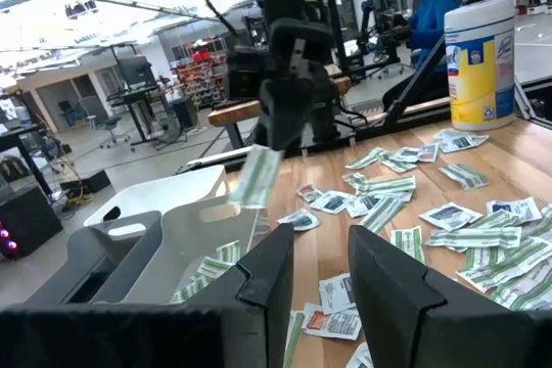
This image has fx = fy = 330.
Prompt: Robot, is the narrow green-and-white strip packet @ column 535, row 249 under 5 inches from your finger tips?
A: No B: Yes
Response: A

